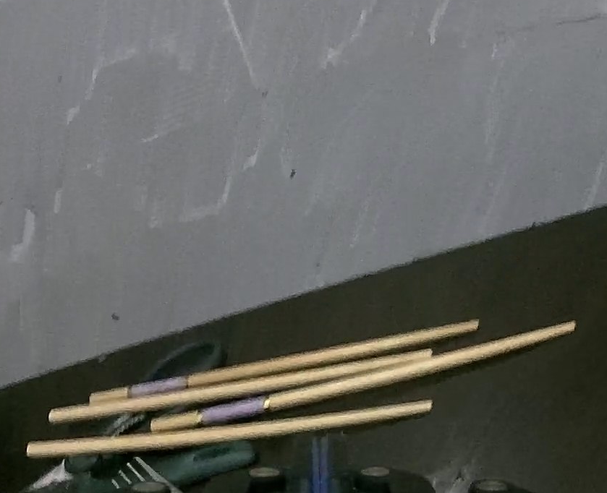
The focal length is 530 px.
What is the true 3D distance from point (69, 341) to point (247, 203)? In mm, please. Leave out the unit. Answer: 182
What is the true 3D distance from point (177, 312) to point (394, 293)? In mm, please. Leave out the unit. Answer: 158
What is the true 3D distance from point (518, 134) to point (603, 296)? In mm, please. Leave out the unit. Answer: 127
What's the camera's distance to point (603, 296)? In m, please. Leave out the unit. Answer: 0.273
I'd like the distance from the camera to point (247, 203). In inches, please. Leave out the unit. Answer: 13.9
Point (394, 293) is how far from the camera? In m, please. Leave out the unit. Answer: 0.343
